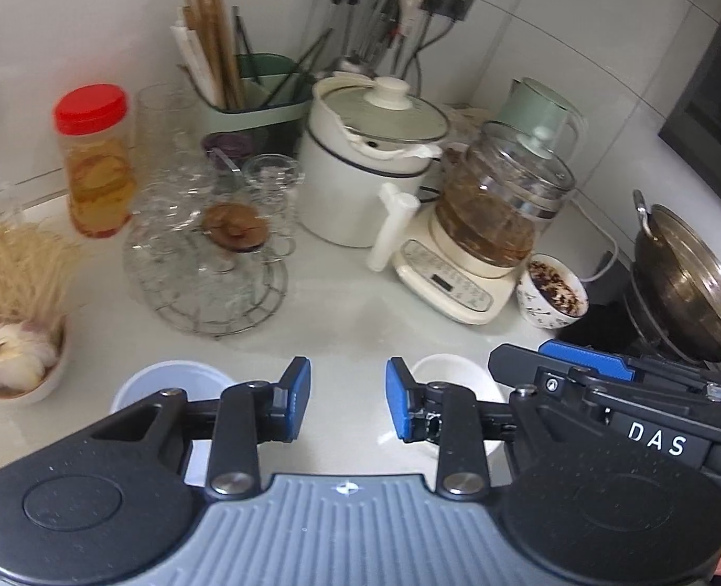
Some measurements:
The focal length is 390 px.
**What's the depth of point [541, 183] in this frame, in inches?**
16.6

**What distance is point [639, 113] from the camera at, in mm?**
690

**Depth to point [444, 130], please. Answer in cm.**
44.2

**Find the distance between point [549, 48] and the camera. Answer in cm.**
77.5

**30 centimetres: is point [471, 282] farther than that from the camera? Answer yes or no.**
Yes

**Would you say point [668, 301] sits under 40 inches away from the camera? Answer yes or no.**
Yes

